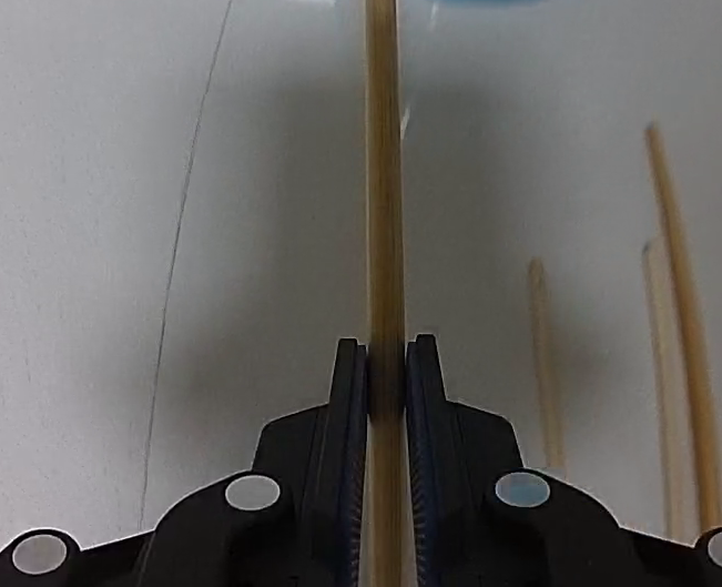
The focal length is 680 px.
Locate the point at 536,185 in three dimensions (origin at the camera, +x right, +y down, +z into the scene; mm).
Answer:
(59, -35, 221)

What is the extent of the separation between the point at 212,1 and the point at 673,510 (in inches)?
9.38

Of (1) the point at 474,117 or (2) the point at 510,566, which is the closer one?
(2) the point at 510,566

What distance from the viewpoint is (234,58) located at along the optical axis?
0.223m

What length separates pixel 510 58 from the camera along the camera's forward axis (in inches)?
9.13

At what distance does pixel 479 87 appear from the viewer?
22.8 centimetres

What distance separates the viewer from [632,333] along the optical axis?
212 millimetres

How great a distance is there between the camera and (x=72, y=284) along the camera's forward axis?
0.201m

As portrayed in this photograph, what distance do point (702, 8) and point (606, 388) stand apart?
171mm

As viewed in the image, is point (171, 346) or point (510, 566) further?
point (171, 346)

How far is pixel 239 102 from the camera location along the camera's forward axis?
0.720ft

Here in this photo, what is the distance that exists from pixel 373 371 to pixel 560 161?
133 millimetres

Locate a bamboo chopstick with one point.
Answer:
[383,140]

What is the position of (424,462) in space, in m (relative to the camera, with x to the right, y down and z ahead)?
(0.008, 0.023, 0.089)

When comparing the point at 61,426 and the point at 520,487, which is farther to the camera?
the point at 61,426

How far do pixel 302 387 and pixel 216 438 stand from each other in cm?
3.0

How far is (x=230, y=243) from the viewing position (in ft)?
0.682

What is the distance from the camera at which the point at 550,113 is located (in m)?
0.228
